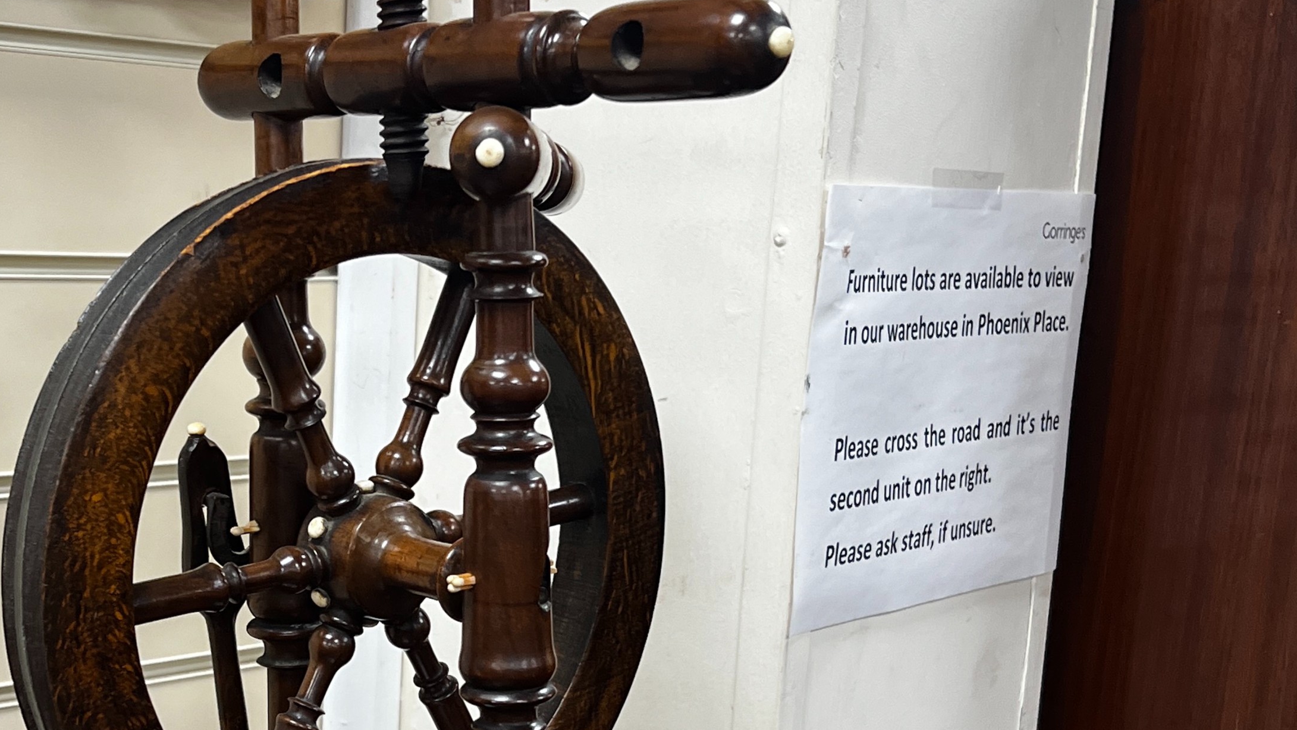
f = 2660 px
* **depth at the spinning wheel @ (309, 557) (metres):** 1.13
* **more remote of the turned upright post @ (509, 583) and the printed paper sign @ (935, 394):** printed paper sign
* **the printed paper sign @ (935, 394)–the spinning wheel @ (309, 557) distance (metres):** 0.43
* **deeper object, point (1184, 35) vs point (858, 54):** point (1184, 35)
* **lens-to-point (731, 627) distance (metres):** 1.35
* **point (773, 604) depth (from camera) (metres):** 1.33
